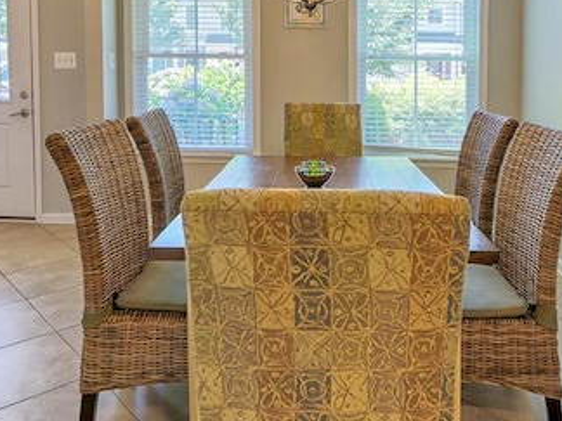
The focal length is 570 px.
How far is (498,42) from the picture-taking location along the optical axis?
13.3ft

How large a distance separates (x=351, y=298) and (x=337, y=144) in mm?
2265

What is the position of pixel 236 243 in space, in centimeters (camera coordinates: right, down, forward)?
(-8, 6, 106)

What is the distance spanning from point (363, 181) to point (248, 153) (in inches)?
84.8

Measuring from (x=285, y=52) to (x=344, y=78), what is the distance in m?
0.48

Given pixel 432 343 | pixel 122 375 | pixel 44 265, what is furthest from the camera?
pixel 44 265

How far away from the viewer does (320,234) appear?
103 cm

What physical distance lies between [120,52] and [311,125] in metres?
1.86

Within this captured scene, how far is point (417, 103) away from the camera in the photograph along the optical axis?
4.21 m

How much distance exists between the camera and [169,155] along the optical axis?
106 inches

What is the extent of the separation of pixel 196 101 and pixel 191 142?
32 cm

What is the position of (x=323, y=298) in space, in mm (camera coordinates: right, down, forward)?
(81, 160, 1092)

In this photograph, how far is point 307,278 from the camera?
1.08m

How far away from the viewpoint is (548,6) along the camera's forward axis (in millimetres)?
3464

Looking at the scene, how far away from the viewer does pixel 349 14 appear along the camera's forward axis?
13.4ft

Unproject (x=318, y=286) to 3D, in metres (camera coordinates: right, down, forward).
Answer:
(0.07, 0.14, 1.08)

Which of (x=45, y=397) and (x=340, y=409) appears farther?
(x=45, y=397)

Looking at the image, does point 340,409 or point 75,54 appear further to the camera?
point 75,54

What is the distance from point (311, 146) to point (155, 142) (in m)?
1.07

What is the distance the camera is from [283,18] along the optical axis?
13.6 feet

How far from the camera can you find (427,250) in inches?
40.6

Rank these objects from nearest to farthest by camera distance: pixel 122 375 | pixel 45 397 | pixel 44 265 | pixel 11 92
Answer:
pixel 122 375 → pixel 45 397 → pixel 44 265 → pixel 11 92

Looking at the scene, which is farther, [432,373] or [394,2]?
[394,2]
